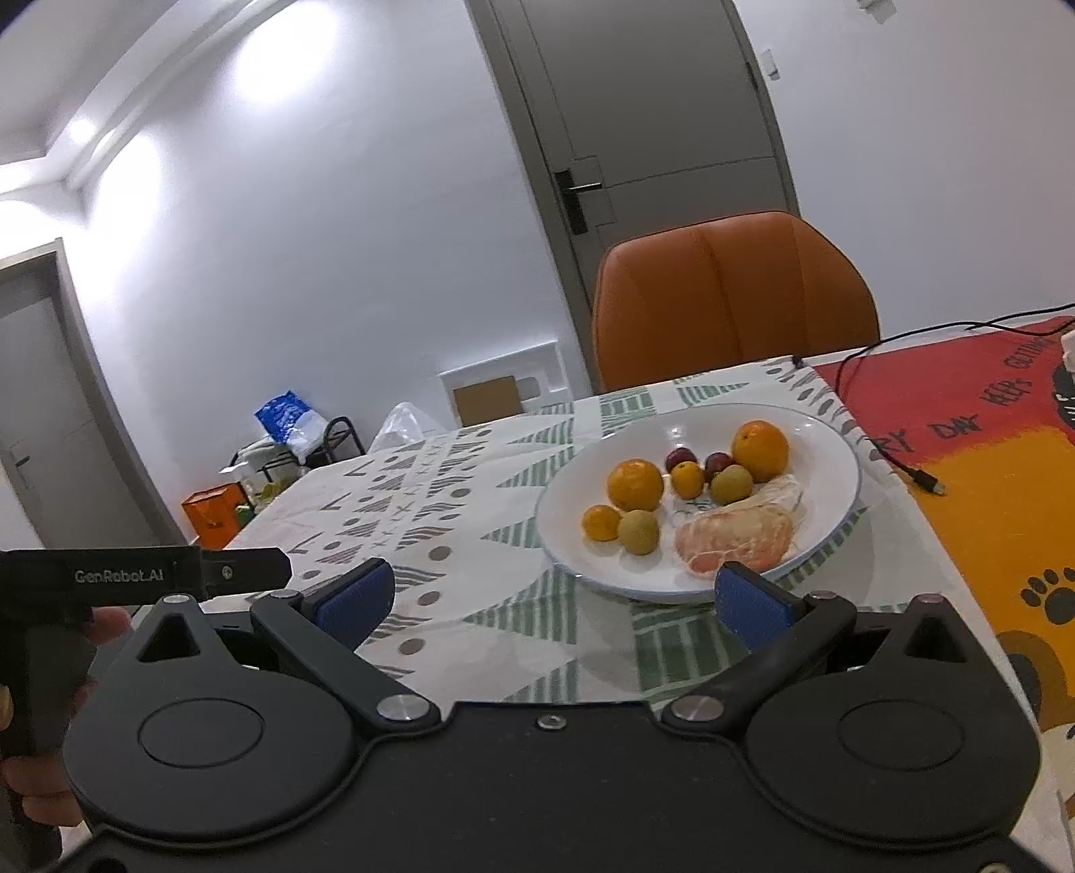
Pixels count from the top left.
how wide is the yellow-green fruit seen at (639, 532), more than 6 cm? Reply YES or NO.
NO
the depth at the yellow-green fruit seen at (639, 532)?
29.8 cm
Give the depth of the white plate seen at (823, 462) relative to the camera.
28.8 cm
